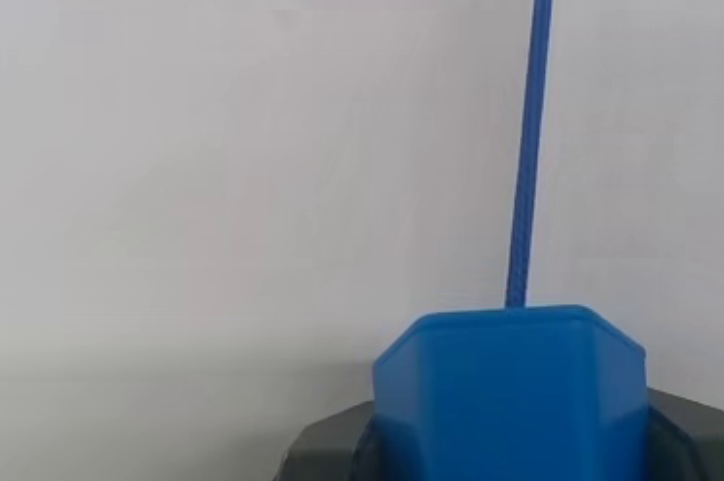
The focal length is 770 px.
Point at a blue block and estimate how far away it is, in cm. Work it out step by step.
Location: (511, 410)
Edges: (385, 465), (643, 454)
Apparent size = √((643 − 385)² + (465 − 454)²) = 258 px
Actual size ≈ 2.8 cm
Depth = focal length × actual size / apparent size = 770 × 2.8 / 258 = 8.4 cm
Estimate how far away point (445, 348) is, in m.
0.080
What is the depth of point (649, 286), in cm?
10.8
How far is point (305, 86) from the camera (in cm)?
11.7
